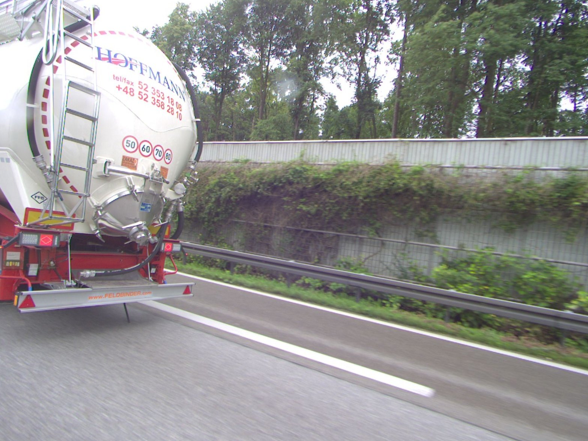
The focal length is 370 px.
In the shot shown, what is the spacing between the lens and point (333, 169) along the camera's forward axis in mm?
10842

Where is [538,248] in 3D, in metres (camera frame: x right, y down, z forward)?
(5.68, 0.63, 8.86)

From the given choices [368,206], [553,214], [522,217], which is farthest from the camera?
[368,206]

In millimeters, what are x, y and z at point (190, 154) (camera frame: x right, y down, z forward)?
(-1156, -703, 4106)

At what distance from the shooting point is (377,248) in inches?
430

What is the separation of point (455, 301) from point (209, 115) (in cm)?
609

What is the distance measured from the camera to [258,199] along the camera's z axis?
40.1 ft

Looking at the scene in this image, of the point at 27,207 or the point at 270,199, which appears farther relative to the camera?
the point at 270,199

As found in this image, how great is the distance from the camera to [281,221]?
40.0 feet

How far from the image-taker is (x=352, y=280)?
346 inches

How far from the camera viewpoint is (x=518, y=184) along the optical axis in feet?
28.7

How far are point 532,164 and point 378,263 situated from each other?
175 inches

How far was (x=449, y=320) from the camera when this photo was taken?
7990mm

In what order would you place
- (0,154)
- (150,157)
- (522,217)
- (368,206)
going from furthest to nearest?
(368,206), (522,217), (0,154), (150,157)

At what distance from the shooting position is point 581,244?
28.5 ft

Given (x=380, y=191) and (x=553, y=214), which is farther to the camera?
(x=380, y=191)

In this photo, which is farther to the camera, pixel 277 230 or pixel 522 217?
pixel 277 230

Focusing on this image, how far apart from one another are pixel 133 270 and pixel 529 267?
8893mm

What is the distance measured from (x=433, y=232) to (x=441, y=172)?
59.3 inches

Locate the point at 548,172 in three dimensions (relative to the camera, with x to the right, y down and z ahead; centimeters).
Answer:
(595, -109, 900)

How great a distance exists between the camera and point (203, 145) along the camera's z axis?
14.0 ft

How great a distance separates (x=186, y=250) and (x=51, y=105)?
6.10 ft

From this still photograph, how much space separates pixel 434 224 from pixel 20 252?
9.13m
